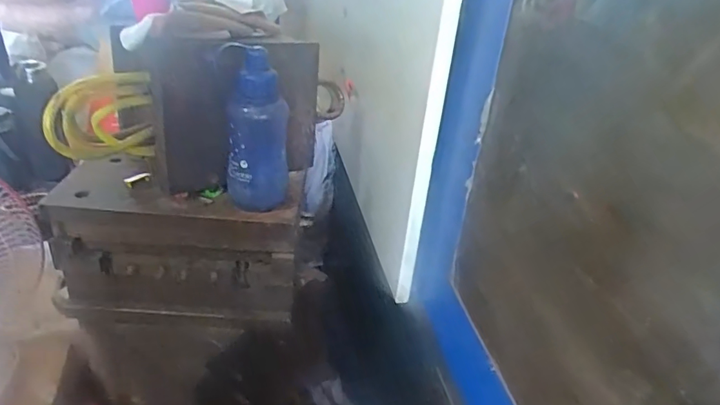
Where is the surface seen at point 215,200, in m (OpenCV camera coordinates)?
(-0.235, -0.004, 0.823)

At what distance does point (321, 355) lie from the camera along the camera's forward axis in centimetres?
145.9

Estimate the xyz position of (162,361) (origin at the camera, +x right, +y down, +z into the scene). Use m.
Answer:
(-0.364, 0.294, 0.932)

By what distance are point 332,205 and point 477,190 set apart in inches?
47.53

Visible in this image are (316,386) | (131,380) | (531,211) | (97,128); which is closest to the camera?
(531,211)

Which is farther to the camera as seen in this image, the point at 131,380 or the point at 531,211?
the point at 131,380

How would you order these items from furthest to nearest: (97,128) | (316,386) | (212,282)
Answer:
(316,386), (212,282), (97,128)

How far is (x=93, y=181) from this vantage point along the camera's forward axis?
2.814 ft

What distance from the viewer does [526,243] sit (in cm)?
49.5

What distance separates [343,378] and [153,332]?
0.690 metres

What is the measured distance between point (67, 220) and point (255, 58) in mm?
402

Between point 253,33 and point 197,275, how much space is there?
16.32 inches

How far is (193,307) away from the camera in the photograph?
2.909ft

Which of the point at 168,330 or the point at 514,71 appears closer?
the point at 514,71

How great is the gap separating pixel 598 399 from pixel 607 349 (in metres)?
0.040

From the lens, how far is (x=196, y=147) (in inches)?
32.39

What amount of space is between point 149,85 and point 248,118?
163 millimetres

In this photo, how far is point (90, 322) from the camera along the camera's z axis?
0.893 m

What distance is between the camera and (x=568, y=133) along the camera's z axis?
440mm

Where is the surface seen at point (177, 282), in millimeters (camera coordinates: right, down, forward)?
(-313, 137, 863)

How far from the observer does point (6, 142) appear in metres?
1.400

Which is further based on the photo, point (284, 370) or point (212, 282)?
point (284, 370)

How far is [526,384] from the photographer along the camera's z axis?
1.614 ft
